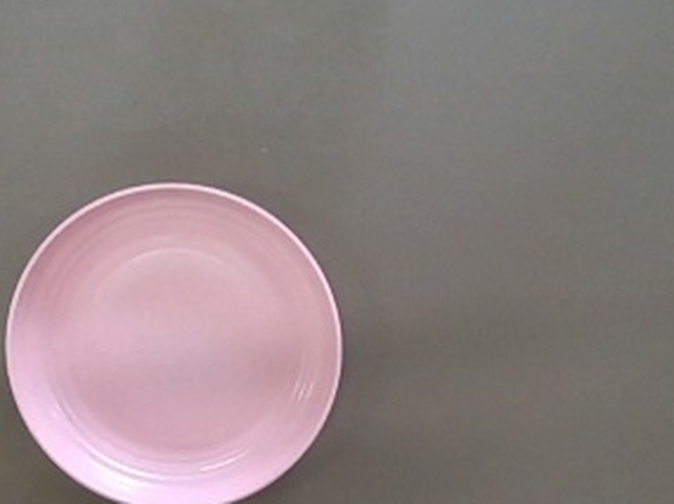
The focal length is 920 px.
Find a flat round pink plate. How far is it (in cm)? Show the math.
Location: (173, 344)
Edge pixels: (5, 347), (341, 347)
Apparent size = 341 − 5 = 336 px
Actual size ≈ 19.9 cm
Depth = focal length × actual size / apparent size = 920 × 19.9 / 336 = 54.5 cm
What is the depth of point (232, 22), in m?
0.537
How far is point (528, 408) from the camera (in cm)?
56.8
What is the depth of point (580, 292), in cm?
55.7
